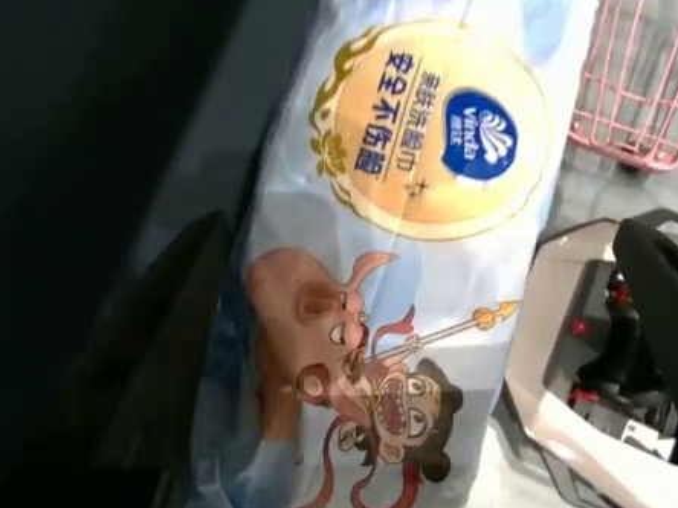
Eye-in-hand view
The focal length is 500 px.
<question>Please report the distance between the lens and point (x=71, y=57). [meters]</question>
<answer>0.259 meters.</answer>
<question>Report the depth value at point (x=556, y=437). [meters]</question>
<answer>I'd say 0.913 meters.</answer>
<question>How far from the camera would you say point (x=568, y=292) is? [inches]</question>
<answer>38.2 inches or so.</answer>
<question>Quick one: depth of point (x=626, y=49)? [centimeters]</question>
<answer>Estimated at 118.3 centimeters.</answer>
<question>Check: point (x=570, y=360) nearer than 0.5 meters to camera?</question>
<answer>No</answer>
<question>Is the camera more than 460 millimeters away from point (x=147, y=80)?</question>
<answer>No</answer>
